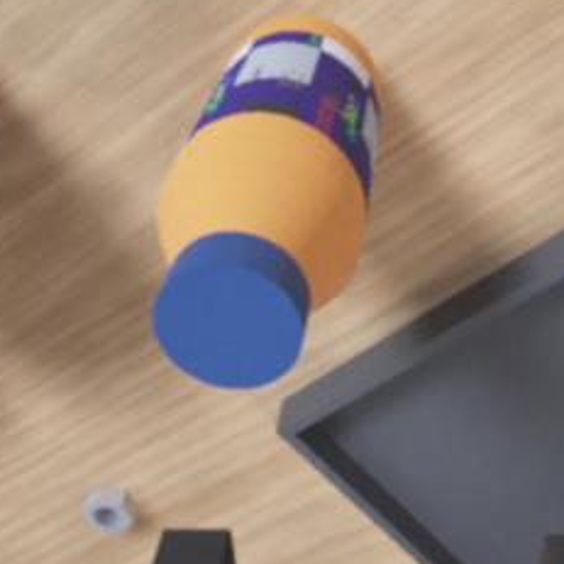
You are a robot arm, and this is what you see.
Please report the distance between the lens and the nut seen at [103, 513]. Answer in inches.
15.5in
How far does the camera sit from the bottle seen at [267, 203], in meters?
0.187m
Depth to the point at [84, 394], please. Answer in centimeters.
36.3cm
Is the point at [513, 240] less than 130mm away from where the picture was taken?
No
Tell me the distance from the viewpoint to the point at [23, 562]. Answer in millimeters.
425mm
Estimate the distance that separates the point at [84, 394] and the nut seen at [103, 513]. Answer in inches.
2.6in
